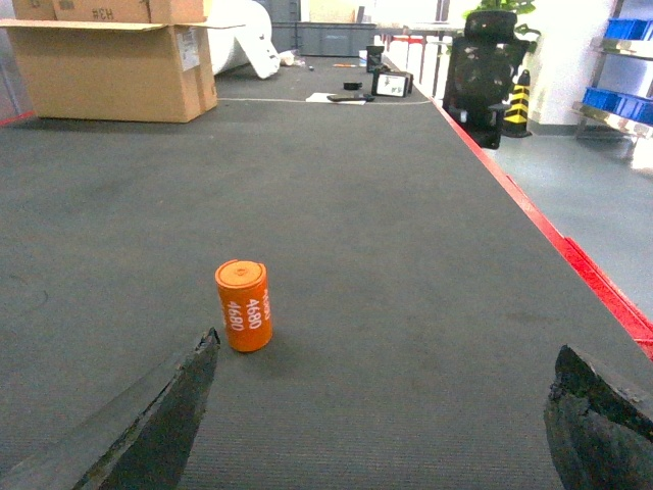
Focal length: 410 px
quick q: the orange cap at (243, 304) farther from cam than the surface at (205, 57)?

No

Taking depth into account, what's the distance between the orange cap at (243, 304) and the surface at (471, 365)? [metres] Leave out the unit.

0.228

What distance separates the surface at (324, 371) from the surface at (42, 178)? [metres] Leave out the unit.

0.759

